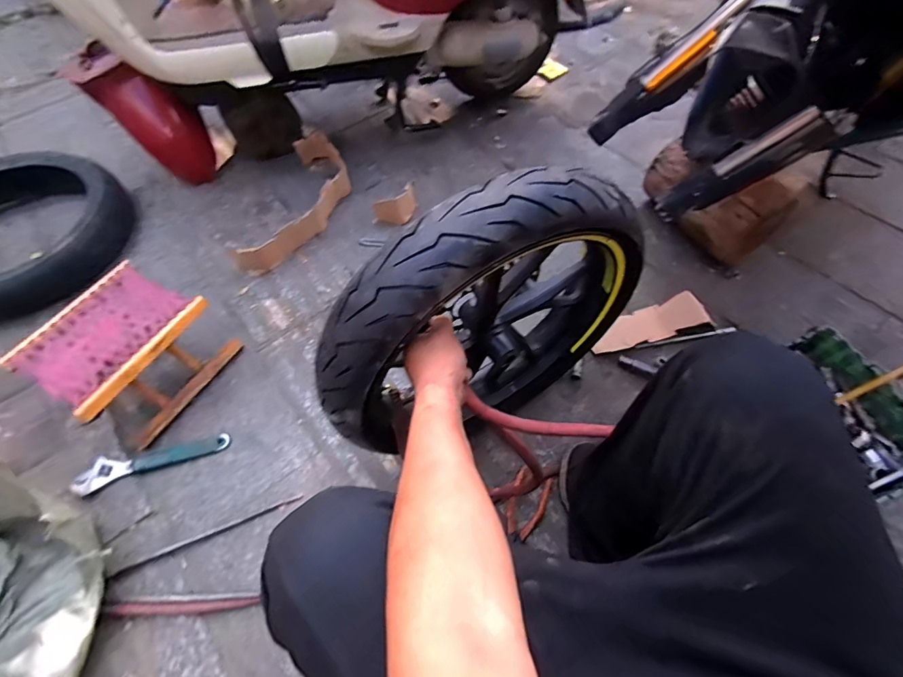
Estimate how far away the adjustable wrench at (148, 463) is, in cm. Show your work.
Opposite edges: (69, 488), (228, 434)
Real size across the line of sight: about 34.0 cm
Size in pixels = sqrt((228 - 69)^2 + (488 - 434)^2) = 168 px
Focal length: about 430 px
Distance from the camera = focal length * real size / size in pixels = 430 * 34.0 / 168 = 87.0 cm
